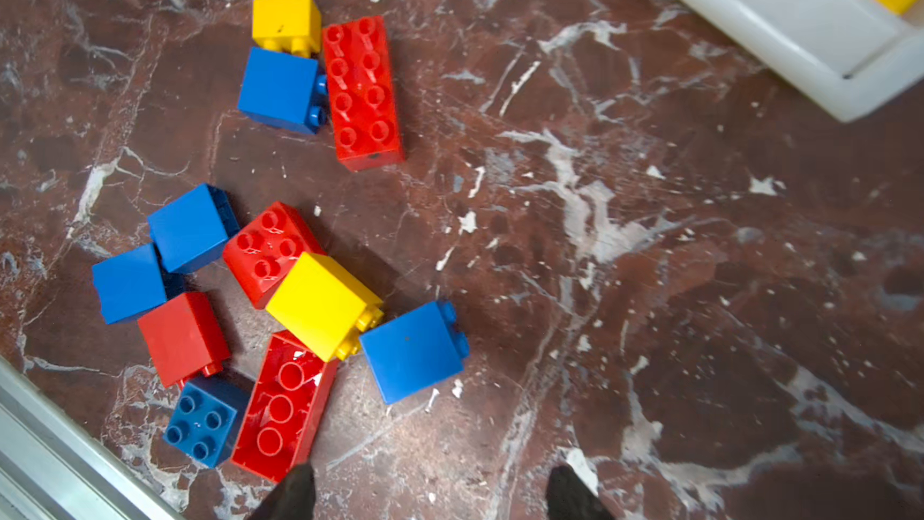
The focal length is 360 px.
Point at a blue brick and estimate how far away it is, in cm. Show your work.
Pixel: (415, 349)
Opposite edges: (372, 370), (457, 331)
Size in pixels = sqrt((457 - 372)**2 + (370 - 331)**2) = 94 px
True size ~ 4.2 cm
Depth = focal length * true size / size in pixels = 360 * 4.2 / 94 = 16.1 cm
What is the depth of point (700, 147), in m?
0.179
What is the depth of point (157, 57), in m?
0.214
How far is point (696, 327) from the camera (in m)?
0.178
